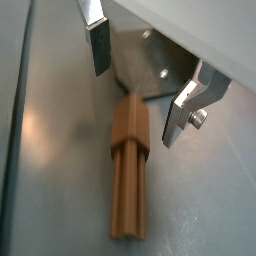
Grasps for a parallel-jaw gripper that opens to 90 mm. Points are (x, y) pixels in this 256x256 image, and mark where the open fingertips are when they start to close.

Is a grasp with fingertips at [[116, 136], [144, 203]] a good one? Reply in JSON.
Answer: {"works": false, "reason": "too_narrow"}

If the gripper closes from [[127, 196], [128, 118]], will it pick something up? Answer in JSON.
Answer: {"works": false, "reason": "too_narrow"}

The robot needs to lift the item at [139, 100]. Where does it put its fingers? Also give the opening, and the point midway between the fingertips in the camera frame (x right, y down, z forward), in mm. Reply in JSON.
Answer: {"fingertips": [[99, 165], [159, 168]], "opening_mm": 61, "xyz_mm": [4, 30, 158]}

